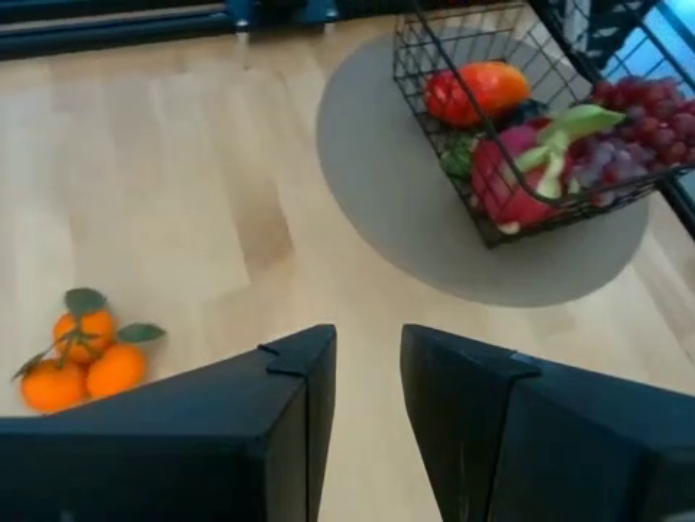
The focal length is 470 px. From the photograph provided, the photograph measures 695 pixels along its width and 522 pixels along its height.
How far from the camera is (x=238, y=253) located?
16.98 inches

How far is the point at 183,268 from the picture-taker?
16.35 inches

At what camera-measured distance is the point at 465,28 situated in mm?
631

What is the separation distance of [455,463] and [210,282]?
0.362 m

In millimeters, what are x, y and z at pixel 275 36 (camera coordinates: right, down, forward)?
(-88, -274, 571)

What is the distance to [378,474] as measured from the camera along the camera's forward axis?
362mm

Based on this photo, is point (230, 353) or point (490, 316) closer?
point (230, 353)

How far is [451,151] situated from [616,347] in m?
0.252

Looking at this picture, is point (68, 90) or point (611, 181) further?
point (68, 90)

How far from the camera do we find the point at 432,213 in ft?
1.585

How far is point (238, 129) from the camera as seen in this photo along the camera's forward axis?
497mm

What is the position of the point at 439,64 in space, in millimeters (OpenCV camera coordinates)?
(113, -244, 589)

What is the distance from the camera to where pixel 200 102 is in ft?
1.661

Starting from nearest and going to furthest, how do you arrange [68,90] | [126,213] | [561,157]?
[561,157]
[126,213]
[68,90]

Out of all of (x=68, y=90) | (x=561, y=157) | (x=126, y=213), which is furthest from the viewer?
(x=68, y=90)

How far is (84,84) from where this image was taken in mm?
494

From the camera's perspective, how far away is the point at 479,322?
0.435 m

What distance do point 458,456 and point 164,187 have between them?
43.4 centimetres

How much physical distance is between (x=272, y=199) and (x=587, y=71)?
45.3 centimetres

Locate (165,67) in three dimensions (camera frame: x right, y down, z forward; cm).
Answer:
(-20.6, -21.9, 52.2)

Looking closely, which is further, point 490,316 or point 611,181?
point 490,316

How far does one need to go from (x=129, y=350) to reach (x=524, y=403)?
0.348 m

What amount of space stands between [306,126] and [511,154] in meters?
0.224
